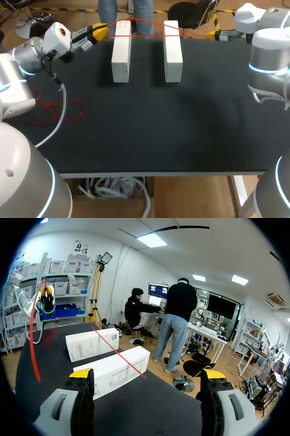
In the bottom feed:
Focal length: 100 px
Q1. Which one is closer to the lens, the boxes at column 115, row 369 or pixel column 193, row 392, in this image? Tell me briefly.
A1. That's the boxes at column 115, row 369.

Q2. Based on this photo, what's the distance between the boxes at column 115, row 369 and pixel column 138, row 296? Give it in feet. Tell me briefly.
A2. The distance is about 5.4 ft.

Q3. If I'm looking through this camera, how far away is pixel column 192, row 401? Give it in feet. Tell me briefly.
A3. About 0.9 ft from the camera.

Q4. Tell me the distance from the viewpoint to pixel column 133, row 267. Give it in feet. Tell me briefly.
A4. 8.7 ft from the camera.

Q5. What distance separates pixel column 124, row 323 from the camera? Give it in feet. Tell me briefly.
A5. 10.5 ft or so.

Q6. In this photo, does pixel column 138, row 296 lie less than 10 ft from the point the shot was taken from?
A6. yes

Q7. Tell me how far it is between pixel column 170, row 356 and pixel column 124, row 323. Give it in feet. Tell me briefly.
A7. 7.3 ft

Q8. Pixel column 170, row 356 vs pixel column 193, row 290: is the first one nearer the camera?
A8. no

